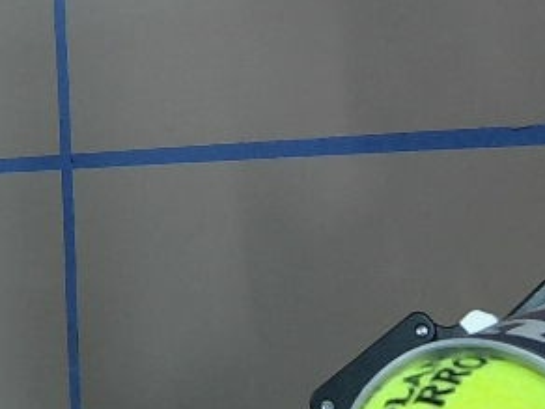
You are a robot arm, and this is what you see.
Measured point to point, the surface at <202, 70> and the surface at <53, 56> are 12.5 cm apart.
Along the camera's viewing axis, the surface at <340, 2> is 46.1 cm out.
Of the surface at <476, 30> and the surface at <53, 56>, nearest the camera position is the surface at <476, 30>.
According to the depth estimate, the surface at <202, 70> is 51.4 cm from the camera.
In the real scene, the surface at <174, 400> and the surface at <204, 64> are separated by 20.7 cm, point to point.
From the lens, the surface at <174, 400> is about 54.1 cm away.
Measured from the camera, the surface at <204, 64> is 51.3 cm away.
